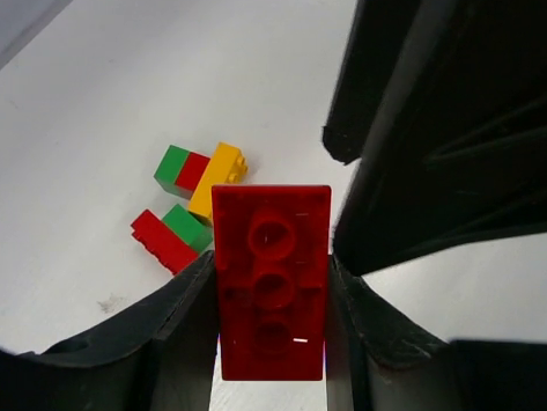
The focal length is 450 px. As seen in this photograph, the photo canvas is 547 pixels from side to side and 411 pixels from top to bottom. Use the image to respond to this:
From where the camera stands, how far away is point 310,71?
42.6 cm

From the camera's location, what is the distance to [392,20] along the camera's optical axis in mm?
123

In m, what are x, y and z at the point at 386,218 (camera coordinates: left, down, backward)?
(-0.024, 0.003, -0.096)

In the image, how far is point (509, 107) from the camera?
0.08 meters

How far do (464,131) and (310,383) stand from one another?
28.6 cm

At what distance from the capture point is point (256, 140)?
1.329 feet

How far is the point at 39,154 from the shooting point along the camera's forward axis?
42.2 cm

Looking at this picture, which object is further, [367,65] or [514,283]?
[514,283]

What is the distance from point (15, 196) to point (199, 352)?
372 millimetres

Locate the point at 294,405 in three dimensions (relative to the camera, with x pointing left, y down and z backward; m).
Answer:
(-0.015, 0.145, -0.324)

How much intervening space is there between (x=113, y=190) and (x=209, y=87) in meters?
0.13

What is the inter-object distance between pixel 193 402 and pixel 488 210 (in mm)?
77

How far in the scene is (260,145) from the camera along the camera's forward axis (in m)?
0.40

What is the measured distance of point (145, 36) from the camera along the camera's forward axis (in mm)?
460

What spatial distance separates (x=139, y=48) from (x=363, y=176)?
1.377 ft

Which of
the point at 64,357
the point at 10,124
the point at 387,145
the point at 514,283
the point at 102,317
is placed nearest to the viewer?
the point at 64,357

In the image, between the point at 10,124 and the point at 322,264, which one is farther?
the point at 10,124

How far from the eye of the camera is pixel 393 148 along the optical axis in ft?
0.28

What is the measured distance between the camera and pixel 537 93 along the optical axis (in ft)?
0.25

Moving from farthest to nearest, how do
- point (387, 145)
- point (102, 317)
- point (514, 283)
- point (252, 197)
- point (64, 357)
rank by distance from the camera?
point (102, 317) > point (514, 283) > point (252, 197) > point (387, 145) > point (64, 357)

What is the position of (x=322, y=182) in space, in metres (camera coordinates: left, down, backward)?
(-0.041, -0.020, -0.384)

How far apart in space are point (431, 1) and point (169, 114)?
1.230ft

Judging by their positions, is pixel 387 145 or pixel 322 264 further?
pixel 322 264
